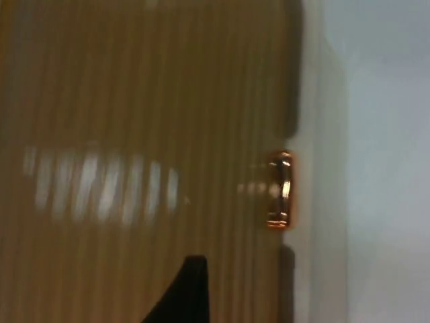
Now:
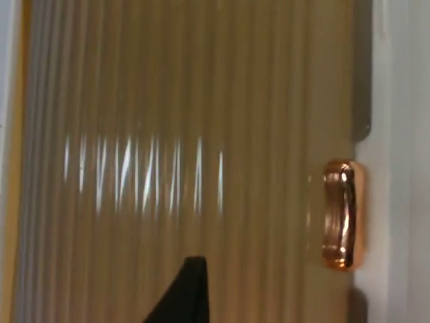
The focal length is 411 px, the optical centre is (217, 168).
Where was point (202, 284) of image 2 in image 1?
on the gripper
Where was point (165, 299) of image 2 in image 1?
on the gripper
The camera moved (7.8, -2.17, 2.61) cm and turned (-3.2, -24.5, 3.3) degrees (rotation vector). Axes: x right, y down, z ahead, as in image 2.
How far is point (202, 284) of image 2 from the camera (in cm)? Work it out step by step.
In image 1: it moves with the camera, so can't triangulate
Depth ≈ 10.7 cm
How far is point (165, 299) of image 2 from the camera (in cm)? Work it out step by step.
In image 1: it moves with the camera, so can't triangulate
Depth ≈ 9.9 cm
